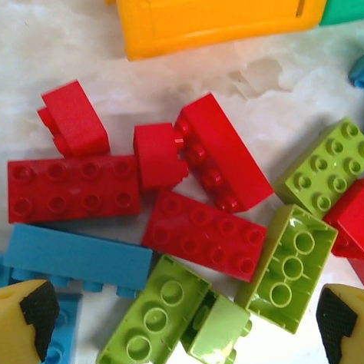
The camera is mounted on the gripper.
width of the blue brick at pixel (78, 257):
21 mm
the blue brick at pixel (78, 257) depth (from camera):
138 mm
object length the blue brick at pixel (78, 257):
64 mm
